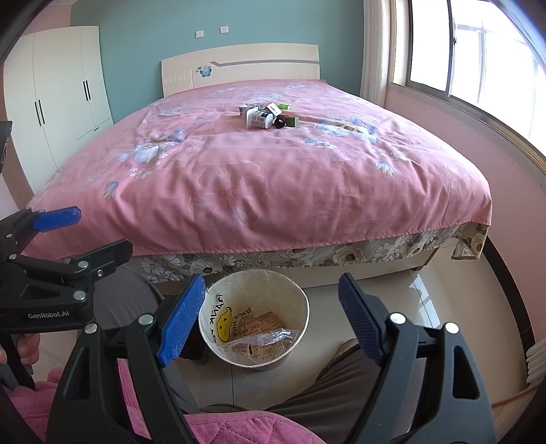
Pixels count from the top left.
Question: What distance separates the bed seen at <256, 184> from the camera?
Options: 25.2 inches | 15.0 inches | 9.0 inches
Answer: 15.0 inches

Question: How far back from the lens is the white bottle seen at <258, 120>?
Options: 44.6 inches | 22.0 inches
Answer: 22.0 inches

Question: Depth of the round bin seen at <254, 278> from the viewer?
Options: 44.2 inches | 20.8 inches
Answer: 20.8 inches

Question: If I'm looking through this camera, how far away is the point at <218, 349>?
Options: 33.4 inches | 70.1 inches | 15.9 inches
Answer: 15.9 inches

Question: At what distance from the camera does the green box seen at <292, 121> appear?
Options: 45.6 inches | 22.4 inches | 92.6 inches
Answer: 22.4 inches

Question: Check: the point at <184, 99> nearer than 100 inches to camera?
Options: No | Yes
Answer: Yes

